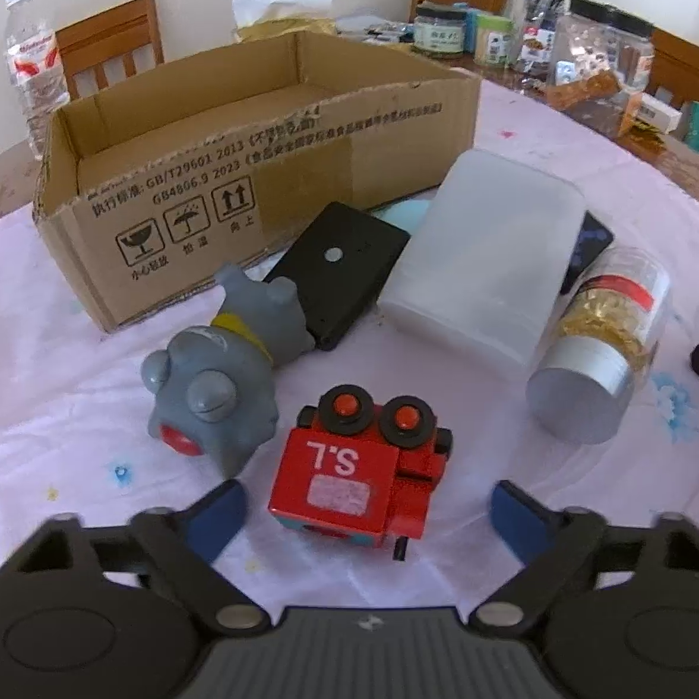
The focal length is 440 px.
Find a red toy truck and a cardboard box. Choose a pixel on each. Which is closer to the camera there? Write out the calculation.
Red toy truck: at (360, 468), depth ≈ 13.3 cm
Cardboard box: at (233, 142), depth ≈ 16.6 cm
Depths: 13.3 < 16.6
Closer to the camera: red toy truck
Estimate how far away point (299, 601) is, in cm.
13.3
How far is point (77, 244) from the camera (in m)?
0.151
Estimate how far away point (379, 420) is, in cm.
14.5
